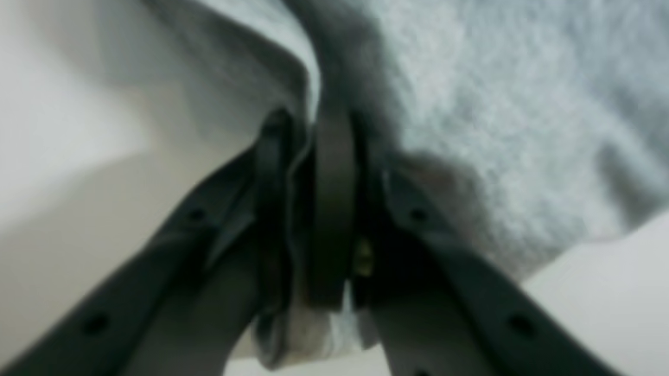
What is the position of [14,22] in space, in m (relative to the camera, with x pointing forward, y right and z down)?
(0.104, -0.074, -0.038)

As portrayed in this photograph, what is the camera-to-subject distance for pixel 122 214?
110 millimetres

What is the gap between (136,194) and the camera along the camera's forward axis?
0.109 m

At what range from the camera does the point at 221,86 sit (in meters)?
0.108

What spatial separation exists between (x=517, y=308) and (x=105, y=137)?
0.306 feet

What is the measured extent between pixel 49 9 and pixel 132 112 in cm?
3.0

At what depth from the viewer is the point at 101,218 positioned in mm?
109

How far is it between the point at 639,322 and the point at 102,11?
155mm

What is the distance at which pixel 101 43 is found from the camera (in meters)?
0.105

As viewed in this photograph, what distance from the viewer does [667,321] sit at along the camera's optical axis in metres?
0.128

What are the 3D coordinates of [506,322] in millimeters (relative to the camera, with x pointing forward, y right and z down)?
(63, 22, 18)

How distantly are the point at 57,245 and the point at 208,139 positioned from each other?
0.143 ft

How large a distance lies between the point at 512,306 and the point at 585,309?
0.074m

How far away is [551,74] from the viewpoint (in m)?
0.121

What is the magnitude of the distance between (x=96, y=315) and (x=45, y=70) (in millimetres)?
72

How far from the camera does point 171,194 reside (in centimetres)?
11.0

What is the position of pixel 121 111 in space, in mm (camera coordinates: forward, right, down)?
(107, -50, -18)

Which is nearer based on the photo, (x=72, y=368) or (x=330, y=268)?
(x=72, y=368)

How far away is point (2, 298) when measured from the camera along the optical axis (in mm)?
108

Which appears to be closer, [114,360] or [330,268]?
[114,360]
